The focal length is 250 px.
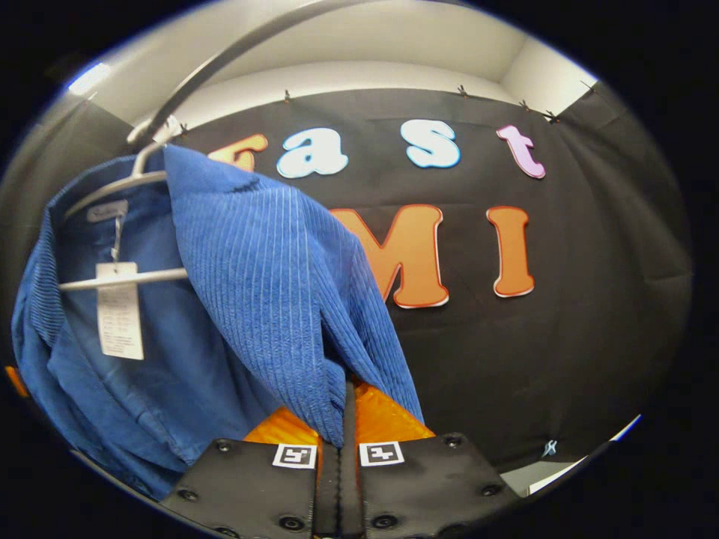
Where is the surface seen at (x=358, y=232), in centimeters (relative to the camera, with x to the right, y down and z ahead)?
(-0.2, -12.2, 68.9)

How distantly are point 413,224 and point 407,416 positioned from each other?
0.651m

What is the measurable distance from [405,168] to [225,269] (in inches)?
29.61

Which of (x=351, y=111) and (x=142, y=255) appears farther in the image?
(x=351, y=111)

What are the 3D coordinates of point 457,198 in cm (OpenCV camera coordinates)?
(31.9, -26.0, 69.9)

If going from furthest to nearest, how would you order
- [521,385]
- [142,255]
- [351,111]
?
[351,111] → [521,385] → [142,255]

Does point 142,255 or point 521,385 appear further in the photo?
point 521,385

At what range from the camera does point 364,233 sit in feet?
2.256

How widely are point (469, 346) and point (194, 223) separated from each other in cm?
75.1

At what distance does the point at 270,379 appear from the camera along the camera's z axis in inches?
3.56

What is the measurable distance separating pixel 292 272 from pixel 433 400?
76.1 centimetres

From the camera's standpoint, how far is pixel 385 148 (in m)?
0.731

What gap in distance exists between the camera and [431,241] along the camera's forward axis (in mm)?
679

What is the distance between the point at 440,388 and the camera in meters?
0.642

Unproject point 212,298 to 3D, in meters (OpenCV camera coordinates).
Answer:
(-0.072, 0.016, 0.102)

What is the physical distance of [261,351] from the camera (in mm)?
95

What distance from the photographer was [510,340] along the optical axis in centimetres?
64.4

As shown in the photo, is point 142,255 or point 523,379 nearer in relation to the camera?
point 142,255

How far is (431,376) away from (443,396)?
106 mm

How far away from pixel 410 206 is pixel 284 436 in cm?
70.9

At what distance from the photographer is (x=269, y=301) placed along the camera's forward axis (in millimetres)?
103

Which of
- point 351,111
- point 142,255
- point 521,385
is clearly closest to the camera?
point 142,255

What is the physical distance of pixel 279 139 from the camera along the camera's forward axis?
75.9 centimetres
